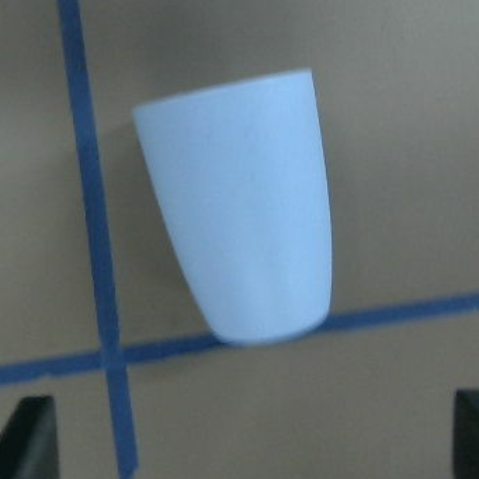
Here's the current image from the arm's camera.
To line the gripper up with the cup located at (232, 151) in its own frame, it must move 2 inches up.
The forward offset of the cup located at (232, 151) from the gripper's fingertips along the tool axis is 4 inches.
